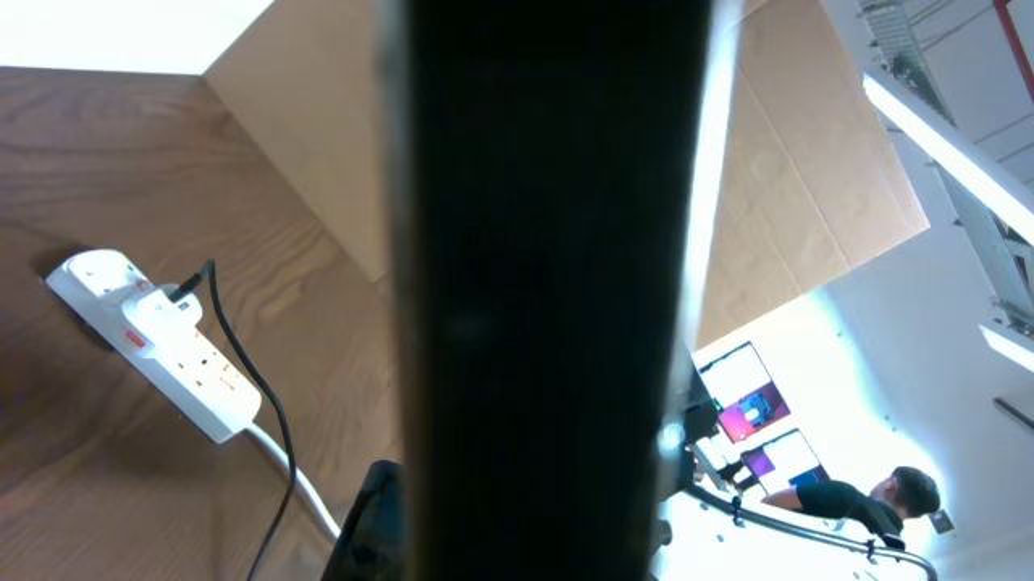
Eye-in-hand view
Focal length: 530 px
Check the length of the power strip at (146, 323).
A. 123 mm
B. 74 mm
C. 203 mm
C.
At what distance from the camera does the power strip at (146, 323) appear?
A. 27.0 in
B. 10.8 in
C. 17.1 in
C.
